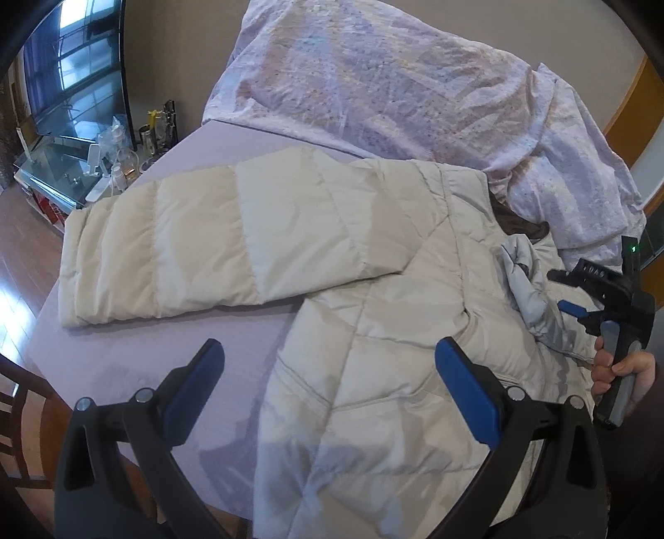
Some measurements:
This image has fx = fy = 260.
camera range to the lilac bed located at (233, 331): 20.2 cm.
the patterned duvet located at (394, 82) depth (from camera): 30.7 cm.
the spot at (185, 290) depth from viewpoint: 18.9 cm.
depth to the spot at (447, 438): 14.8 cm.
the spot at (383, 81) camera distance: 31.0 cm.
